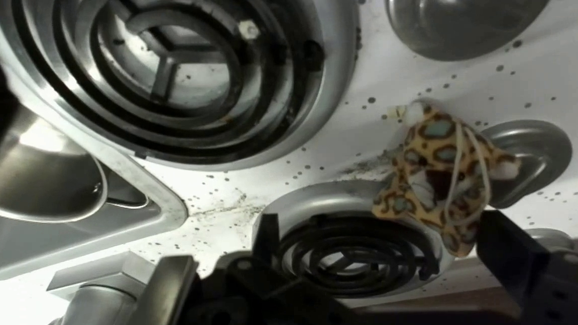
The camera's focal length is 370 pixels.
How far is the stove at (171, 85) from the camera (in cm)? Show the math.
Real span ≈ 12.2 cm
Edge pixels: (35, 85), (346, 85)
Apparent span = 346 - 35 = 311 px
Distance from the camera = focal length * real span / apparent span = 370 * 12.2 / 311 = 14.5 cm
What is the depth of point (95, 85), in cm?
14.6
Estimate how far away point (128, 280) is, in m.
0.27
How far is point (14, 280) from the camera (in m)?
0.32
